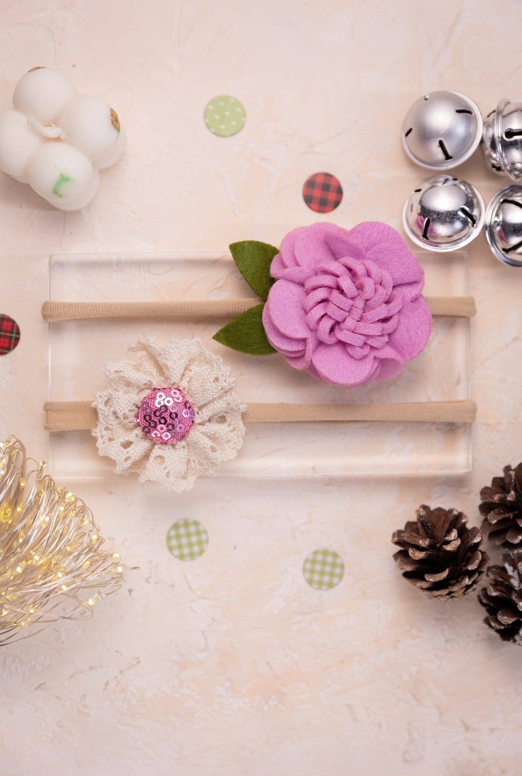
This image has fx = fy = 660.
**Question:** How much distance separates the camera from the silver jingle bell near (442, 130) in inches? A rough figure will do. Just the number.
**Answer:** 9

**Question:** Quick one: depth of the pine cone near (441, 553) in inches? A rough figure will do. Just the number.
**Answer:** 9

**Question:** how far away is the lavender felt flower near (346, 303) from the camera in this shot
[inches] A rough figure will do. Just the number.
**Answer:** 8

**Question:** The clear acrylic block — depth in inches? A rough figure will do. Just the number.
**Answer:** 9

**Question:** Estimate how far from the lens the beige nylon headband band near (209, 309) is. [inches] A rough figure will do. Just the number.
**Answer:** 9

**Question:** Quick one: depth of the surface at (500, 127) in inches? A rough figure will do. Just the number.
**Answer:** 9

**Question:** Please tell me the depth of the surface at (328, 637) as seen from the camera. [inches] A rough figure will do. Just the number.
**Answer:** 9

**Question:** How far away from the viewer does the surface at (399, 202) sit in inches? A rough figure will do. Just the number.
**Answer:** 10

